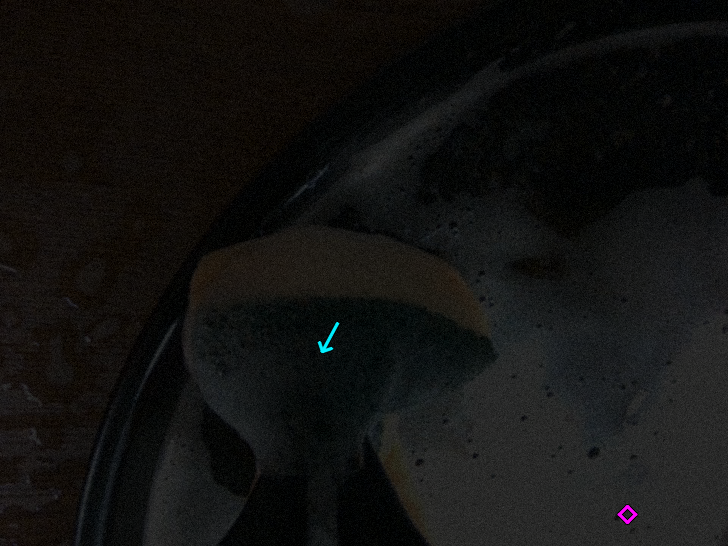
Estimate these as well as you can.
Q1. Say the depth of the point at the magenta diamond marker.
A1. The scene depth at the point at the magenta diamond marker is 17 cm.

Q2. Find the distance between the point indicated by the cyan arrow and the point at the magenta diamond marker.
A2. Going straight from the point indicated by the cyan arrow to the point at the magenta diamond marker covers 15 cm.

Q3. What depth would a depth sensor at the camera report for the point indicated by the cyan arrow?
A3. The range from the camera to the point indicated by the cyan arrow is 8 cm.

